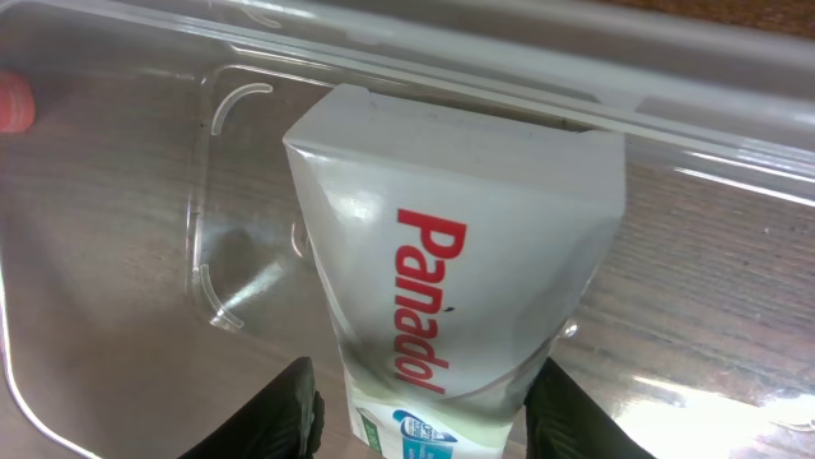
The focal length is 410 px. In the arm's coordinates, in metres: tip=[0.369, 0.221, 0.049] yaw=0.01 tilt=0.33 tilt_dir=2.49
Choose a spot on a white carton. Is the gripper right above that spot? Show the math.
White carton: at (462, 203)
Going straight down, the gripper lands at: (402, 379)
Gap right in the image ≈ 0.014 m
Gap up in the image ≈ 0.045 m
Image right, in the arm's axes = (cos(yaw), sin(yaw)) = (cos(0.01), sin(0.01)) = (1.000, 0.010)
Image up, in the arm's axes = (-sin(yaw), cos(yaw)) = (-0.010, 1.000)
Move = gap right * image right + gap up * image up = 0.014 * (1.000, 0.010) + 0.045 * (-0.010, 1.000) = (0.014, 0.045) m
Goal = tip + move = (0.369, 0.221) + (0.014, 0.045) = (0.383, 0.266) m
Length of the move = sqrt(0.014^2 + 0.045^2) = 0.047 m
Lined up (within 0.02 m)? 0.047 >= 0.02, so no
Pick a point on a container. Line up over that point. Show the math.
Container: at (148, 189)
Going straight down, the gripper lands at: (402, 379)
Gap right in the image ≈ -0.130 m
Gap up in the image ≈ 0.031 m
Image right, in the arm's axes = (cos(yaw), sin(yaw)) = (cos(0.01), sin(0.01)) = (1.000, 0.010)
Image up, in the arm's axes = (-sin(yaw), cos(yaw)) = (-0.010, 1.000)
Move = gap right * image right + gap up * image up = -0.130 * (1.000, 0.010) + 0.031 * (-0.010, 1.000) = (-0.130, 0.030) m
Goal = tip + move = (0.369, 0.221) + (-0.130, 0.030) = (0.239, 0.251) m
Length of the move = sqrt((-0.130)^2 + 0.030^2) = 0.133 m
Lined up before the move (within 0.02 m)? 0.133 >= 0.02, so no
